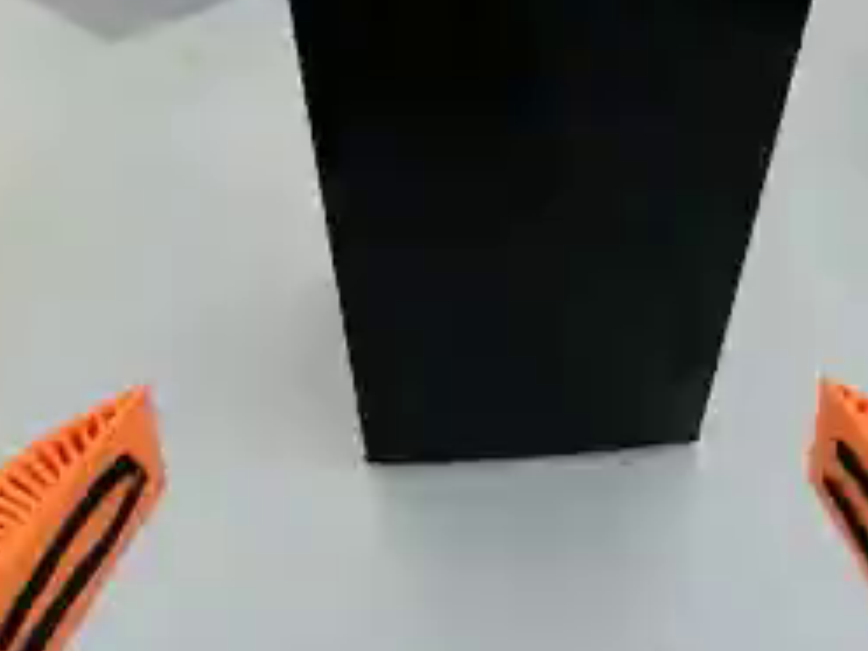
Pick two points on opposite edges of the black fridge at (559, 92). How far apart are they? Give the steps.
True size ≈ 44.7 cm
Opposite edges: (310, 108), (792, 78)
Size in the image = sqrt((792 - 310)^2 + (108 - 78)^2) = 483 px
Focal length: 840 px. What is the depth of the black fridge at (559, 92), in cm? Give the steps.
Depth = focal length * true size / size in the image = 840 * 44.7 / 483 = 77.7 cm
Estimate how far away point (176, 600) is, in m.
0.979
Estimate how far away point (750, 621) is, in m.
0.952
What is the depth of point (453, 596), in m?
0.978
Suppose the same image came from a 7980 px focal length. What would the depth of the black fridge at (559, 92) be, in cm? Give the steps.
Depth = focal length * true size / size in the image = 7980 * 44.7 / 483 = 738.5 cm
